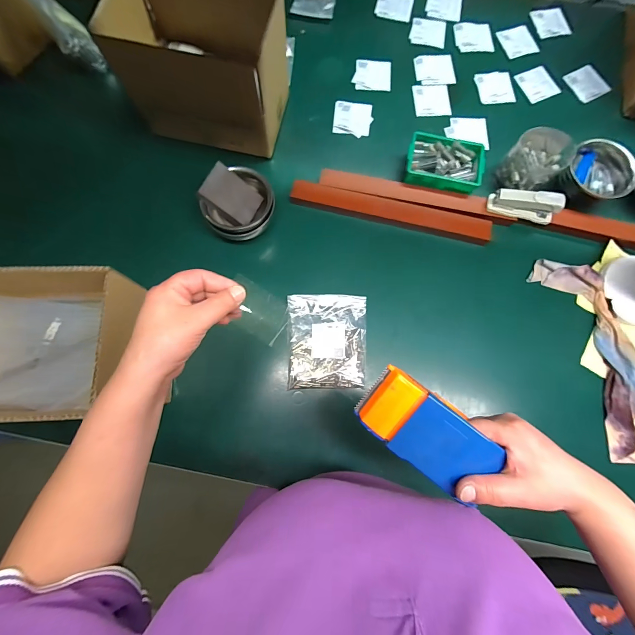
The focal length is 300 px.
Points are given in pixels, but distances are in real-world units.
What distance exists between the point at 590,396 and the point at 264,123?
2.568 ft

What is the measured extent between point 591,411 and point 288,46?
0.977 m

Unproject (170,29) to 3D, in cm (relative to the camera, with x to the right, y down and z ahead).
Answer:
(-28.8, -56.3, 58.1)

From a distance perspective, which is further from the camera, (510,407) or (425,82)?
(425,82)

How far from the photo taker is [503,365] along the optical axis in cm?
58.6

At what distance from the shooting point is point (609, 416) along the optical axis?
0.530 metres

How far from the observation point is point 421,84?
0.682m

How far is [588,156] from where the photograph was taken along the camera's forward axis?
0.596 m

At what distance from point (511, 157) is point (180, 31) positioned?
2.293 ft

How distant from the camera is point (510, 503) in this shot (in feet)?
0.767

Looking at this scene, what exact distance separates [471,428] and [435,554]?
0.318 feet

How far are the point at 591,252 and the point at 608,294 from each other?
0.324 feet

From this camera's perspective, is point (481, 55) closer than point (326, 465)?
No

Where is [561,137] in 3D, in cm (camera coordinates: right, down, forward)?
(46.5, -34.3, 56.5)

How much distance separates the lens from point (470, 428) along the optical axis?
0.250 meters

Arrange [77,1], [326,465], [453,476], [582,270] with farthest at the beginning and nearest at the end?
[77,1], [582,270], [326,465], [453,476]

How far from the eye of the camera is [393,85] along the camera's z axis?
67.6cm

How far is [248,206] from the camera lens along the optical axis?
53.7 cm

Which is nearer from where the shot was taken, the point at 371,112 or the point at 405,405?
the point at 405,405

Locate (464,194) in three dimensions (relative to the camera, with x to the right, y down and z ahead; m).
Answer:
(0.296, -0.248, 0.598)

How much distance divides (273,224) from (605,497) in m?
0.588

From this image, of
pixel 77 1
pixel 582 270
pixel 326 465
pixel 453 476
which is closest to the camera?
pixel 453 476

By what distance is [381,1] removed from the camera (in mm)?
724
